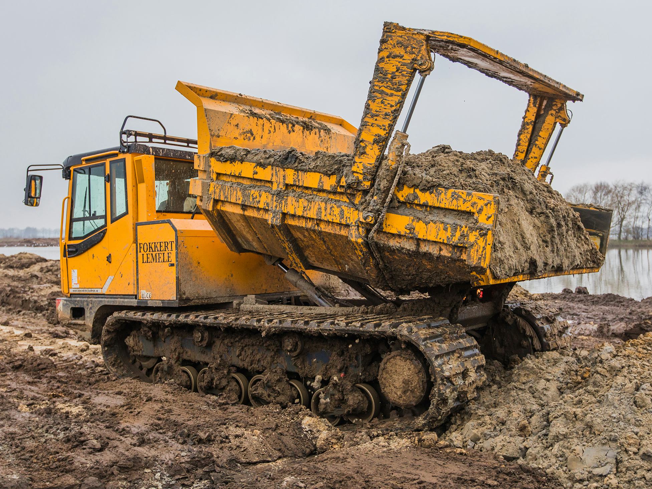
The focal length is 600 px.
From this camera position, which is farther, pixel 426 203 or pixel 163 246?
pixel 163 246

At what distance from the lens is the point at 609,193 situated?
29057 millimetres

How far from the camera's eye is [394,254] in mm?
4508

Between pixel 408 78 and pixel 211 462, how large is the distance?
117 inches

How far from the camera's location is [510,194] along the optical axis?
454 centimetres

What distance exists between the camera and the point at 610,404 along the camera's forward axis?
4.15m

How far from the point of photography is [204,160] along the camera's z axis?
5902mm

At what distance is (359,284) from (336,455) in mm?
1729

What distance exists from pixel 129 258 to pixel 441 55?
4028 mm

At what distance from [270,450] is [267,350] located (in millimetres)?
1267

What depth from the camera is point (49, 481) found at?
3789 millimetres

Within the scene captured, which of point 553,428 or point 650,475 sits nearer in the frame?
point 650,475

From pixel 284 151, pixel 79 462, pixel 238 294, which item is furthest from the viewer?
pixel 238 294

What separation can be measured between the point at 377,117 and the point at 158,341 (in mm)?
3747

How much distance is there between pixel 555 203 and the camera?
16.5 feet

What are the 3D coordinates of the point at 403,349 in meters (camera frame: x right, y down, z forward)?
(0.60, 0.81, 4.64)

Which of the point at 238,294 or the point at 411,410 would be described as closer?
the point at 411,410

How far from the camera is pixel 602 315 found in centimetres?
1115

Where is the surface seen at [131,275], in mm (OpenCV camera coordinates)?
(-2111, 336, 6543)

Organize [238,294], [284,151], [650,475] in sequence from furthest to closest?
[238,294] > [284,151] > [650,475]

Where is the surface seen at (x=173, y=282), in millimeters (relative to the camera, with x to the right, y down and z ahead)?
(-1545, 387, 6093)

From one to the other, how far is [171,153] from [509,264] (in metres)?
4.08

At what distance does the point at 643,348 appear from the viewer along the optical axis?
5.40 m
